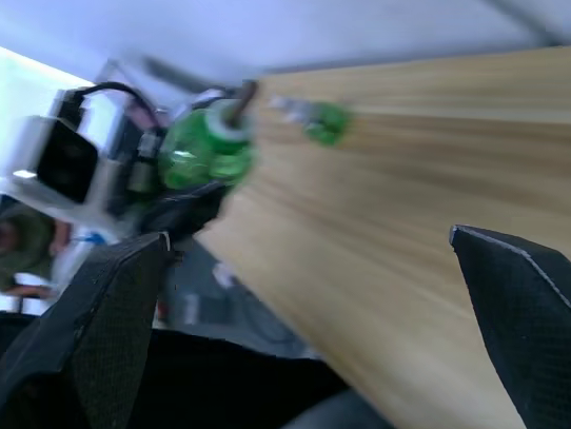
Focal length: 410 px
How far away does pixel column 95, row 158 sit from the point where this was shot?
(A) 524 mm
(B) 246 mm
(B)
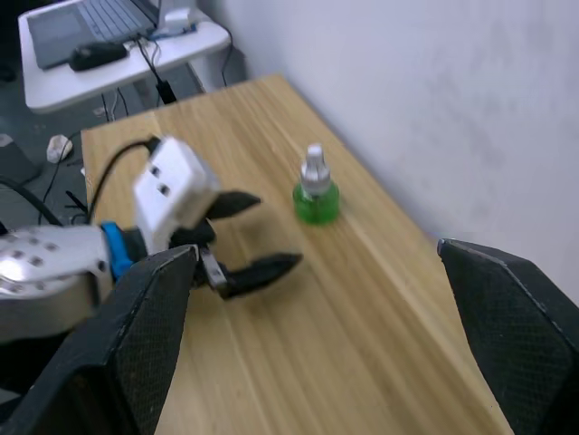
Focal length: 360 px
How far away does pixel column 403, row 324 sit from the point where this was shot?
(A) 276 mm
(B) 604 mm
(A)
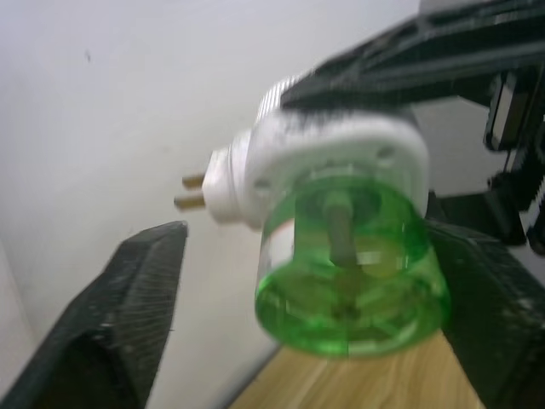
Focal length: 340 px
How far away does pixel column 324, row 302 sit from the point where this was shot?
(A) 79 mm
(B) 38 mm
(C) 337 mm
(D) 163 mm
(A)
